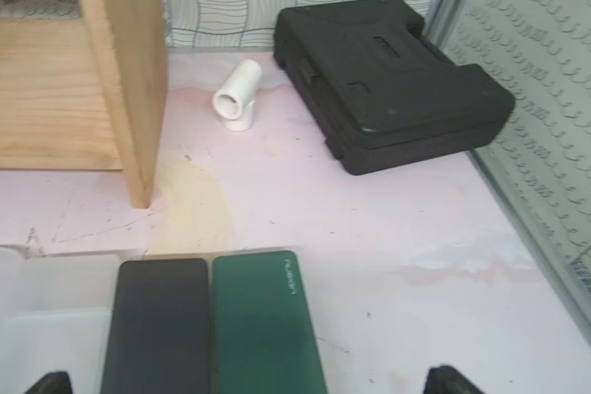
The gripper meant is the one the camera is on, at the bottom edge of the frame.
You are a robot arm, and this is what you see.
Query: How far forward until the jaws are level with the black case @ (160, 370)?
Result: 3.9 in
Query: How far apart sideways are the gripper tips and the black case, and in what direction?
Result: 2.1 in to the left
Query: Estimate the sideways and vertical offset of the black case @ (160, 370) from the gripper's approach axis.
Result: 2.1 in to the left, 4.8 in down
